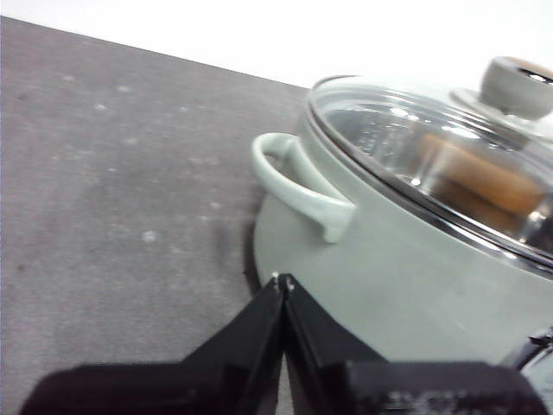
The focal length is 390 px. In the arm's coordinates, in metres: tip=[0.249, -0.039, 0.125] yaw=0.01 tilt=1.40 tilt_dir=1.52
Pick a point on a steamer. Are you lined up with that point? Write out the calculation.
Steamer: at (389, 269)
Going straight down, the gripper lands: below the image
Offset right in the image ≈ 0.056 m
Offset up in the image ≈ 0.043 m
Image right, in the arm's axes = (cos(yaw), sin(yaw)) = (cos(0.01), sin(0.01)) = (1.000, 0.010)
Image up, in the arm's axes = (-sin(yaw), cos(yaw)) = (-0.010, 1.000)
Move = offset right × image right + offset up × image up = 0.056 × (1.000, 0.010) + 0.043 × (-0.010, 1.000) = (0.056, 0.044) m
Goal = tip + move = (0.249, -0.039) + (0.056, 0.044) = (0.305, 0.005) m
Distance to move = √(0.056² + 0.044²) = 0.071 m
Lined up (within 0.02 m)? 0.071 ≥ 0.02, so no
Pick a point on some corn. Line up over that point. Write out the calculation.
Corn: at (480, 177)
Going straight down, the gripper lands: below the image
Offset right in the image ≈ 0.168 m
Offset up in the image ≈ 0.182 m
Image right, in the arm's axes = (cos(yaw), sin(yaw)) = (cos(0.01), sin(0.01)) = (1.000, 0.010)
Image up, in the arm's axes = (-sin(yaw), cos(yaw)) = (-0.010, 1.000)
Move = offset right × image right + offset up × image up = 0.168 × (1.000, 0.010) + 0.182 × (-0.010, 1.000) = (0.166, 0.184) m
Goal = tip + move = (0.249, -0.039) + (0.166, 0.184) = (0.415, 0.145) m
Distance to move = √(0.166² + 0.184²) = 0.248 m
Lined up to begin with (within 0.02 m)? 0.248 ≥ 0.02, so no
